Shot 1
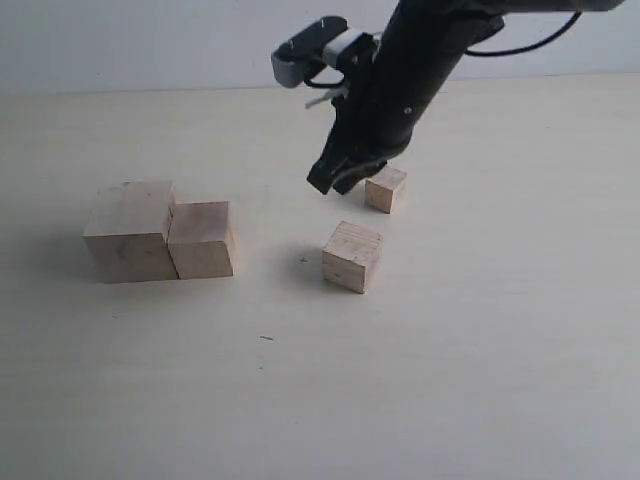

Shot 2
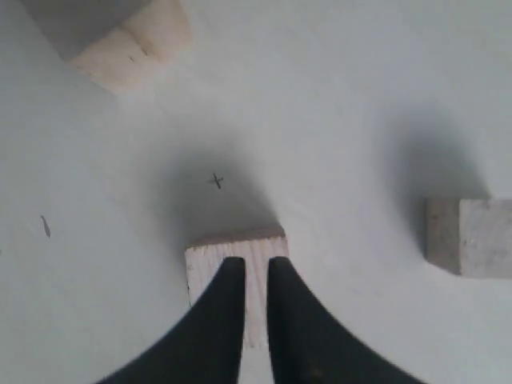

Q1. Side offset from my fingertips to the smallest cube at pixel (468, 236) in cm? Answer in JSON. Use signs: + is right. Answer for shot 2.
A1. {"right_cm": 10.4}

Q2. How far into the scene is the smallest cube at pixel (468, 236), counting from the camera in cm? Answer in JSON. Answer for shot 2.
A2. {"estimate_cm": 19.1}

